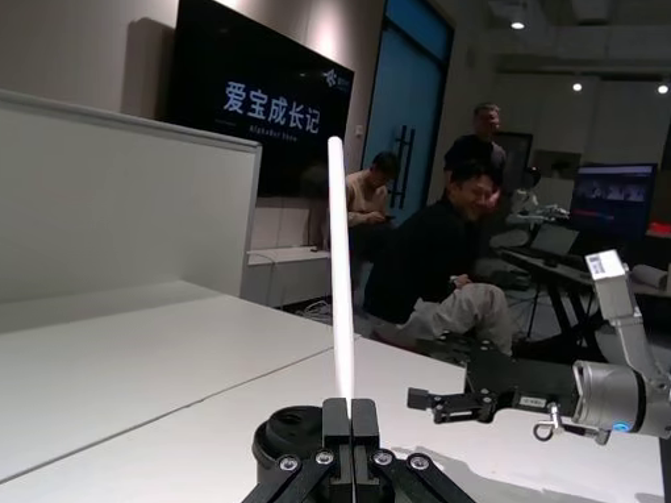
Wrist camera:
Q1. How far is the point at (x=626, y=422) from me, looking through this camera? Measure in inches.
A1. Around 18.3in.

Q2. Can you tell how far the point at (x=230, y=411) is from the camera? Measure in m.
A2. Maybe 0.671m.

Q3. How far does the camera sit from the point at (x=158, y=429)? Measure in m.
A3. Depth: 0.598m.

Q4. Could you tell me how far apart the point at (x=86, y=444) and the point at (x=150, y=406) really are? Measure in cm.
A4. 11.3cm

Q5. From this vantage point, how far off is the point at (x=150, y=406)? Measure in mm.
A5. The point at (x=150, y=406) sits about 654mm away.

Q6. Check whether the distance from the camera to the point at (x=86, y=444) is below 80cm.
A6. Yes.

